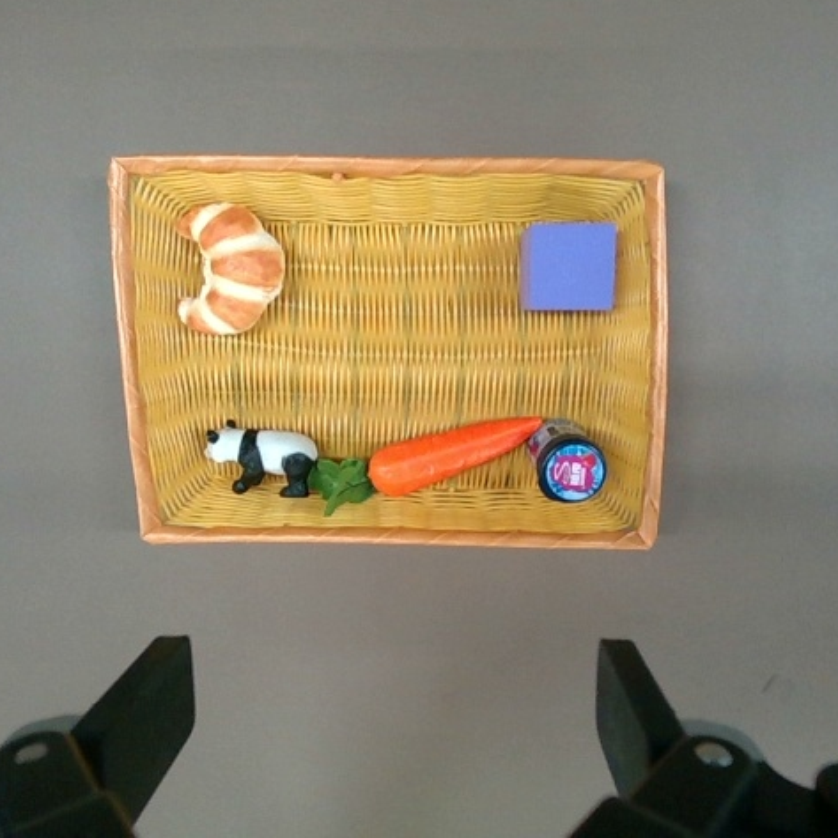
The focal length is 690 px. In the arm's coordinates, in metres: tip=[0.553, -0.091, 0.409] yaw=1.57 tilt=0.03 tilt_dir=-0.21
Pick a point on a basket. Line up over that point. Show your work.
Basket: at (394, 333)
Spot straight below the gripper: (428, 443)
Gap right in the picture ~ -0.026 m
Gap up in the picture ~ 0.088 m
Picture right, in the arm's axes = (cos(yaw), sin(yaw)) = (cos(1.57), sin(1.57)) = (0.001, 1.000)
Picture up, in the arm's axes = (-sin(yaw), cos(yaw)) = (-1.000, 0.001)
Move = gap right * picture right + gap up * picture up = -0.026 * (0.001, 1.000) + 0.088 * (-1.000, 0.001) = (-0.088, -0.026) m
Target = tip + move = (0.553, -0.091) + (-0.088, -0.026) = (0.465, -0.117) m
Distance to move = sqrt((-0.088)**2 + (-0.026)**2) = 0.092 m
Lined up to begin with (within 0.02 m)? 0.092 >= 0.02, so no
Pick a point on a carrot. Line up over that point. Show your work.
Carrot: at (403, 466)
Spot straight below the gripper: (428, 443)
Gap right in the picture ~ -0.020 m
Gap up in the picture ~ -0.017 m
Picture right, in the arm's axes = (cos(yaw), sin(yaw)) = (cos(1.57), sin(1.57)) = (0.001, 1.000)
Picture up, in the arm's axes = (-sin(yaw), cos(yaw)) = (-1.000, 0.001)
Move = gap right * picture right + gap up * picture up = -0.020 * (0.001, 1.000) + (-0.017) * (-1.000, 0.001) = (0.017, -0.020) m
Target = tip + move = (0.553, -0.091) + (0.017, -0.020) = (0.570, -0.111) m
Distance to move = sqrt(0.017**2 + (-0.020)**2) = 0.026 m
Lined up to begin with (within 0.02 m)? 0.026 >= 0.02, so no
